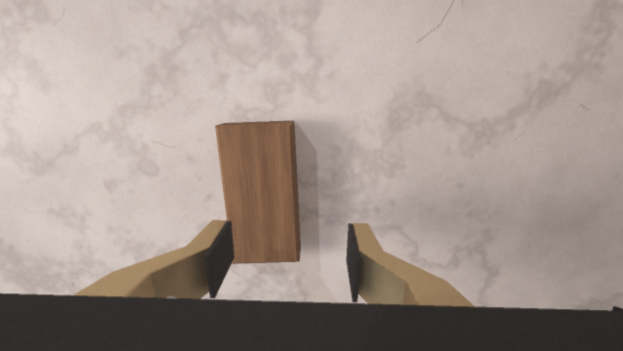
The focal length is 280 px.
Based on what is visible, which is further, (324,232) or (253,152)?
(324,232)

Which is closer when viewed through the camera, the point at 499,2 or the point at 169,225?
the point at 499,2

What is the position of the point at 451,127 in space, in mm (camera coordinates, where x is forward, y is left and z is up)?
(141, -69, 24)

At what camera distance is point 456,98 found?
137 millimetres

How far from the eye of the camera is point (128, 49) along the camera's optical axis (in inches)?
5.17

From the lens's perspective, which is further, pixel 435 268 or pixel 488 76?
pixel 435 268

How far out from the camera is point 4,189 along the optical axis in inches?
5.87

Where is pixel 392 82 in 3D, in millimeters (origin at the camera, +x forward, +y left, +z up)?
(135, -39, 44)

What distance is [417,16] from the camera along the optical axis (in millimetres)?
128

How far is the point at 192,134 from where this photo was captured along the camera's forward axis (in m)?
0.141

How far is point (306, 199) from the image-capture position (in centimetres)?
15.1

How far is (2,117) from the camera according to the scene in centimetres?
13.9

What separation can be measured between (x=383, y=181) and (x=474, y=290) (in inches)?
3.44

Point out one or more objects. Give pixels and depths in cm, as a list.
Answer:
- block [261,189]: 13.1 cm

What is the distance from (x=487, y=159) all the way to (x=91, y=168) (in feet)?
0.667

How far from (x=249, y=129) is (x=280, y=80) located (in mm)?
30

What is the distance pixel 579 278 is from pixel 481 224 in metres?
0.070

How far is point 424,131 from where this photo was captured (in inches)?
5.56
